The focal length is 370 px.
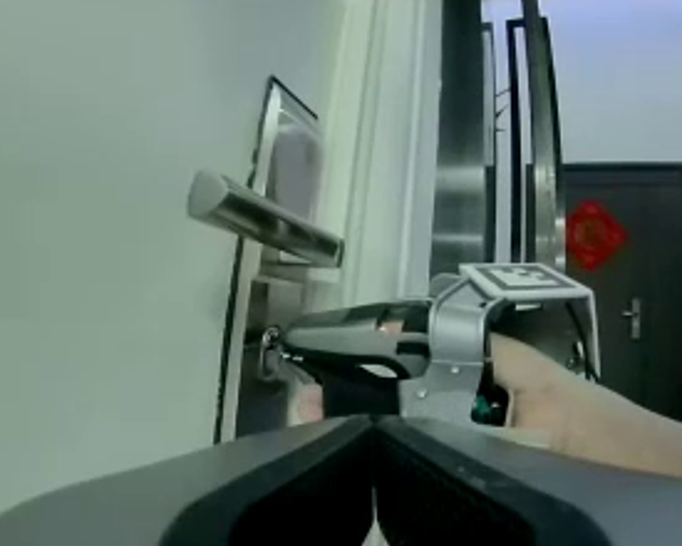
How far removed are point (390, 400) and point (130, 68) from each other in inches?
9.48

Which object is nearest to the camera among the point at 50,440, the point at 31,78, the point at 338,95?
the point at 31,78

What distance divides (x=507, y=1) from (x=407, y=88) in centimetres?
314.0

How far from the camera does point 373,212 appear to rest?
35.8 cm

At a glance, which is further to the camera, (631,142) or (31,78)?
(631,142)

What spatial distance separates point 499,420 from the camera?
167mm

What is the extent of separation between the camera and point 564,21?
2.896 metres

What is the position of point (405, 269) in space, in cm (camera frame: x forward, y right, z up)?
(39.6, 6.9, 0.4)

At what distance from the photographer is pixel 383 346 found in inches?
8.52

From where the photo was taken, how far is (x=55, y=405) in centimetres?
15.2

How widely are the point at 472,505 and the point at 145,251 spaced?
193 millimetres

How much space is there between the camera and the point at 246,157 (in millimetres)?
259

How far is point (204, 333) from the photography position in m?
0.235

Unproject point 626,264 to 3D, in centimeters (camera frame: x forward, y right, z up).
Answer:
(261.4, 234.5, 3.4)

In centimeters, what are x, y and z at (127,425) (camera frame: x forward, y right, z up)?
(18.7, -11.7, -8.5)

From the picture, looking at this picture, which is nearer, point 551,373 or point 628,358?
point 551,373

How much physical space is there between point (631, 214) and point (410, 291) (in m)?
3.268

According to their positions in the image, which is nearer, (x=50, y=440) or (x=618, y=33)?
(x=50, y=440)

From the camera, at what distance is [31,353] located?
142mm

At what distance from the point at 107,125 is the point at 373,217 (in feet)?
0.804

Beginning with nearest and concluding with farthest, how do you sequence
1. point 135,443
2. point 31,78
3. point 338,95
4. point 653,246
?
point 31,78, point 135,443, point 338,95, point 653,246

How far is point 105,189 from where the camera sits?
171mm

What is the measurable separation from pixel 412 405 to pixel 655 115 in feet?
12.999
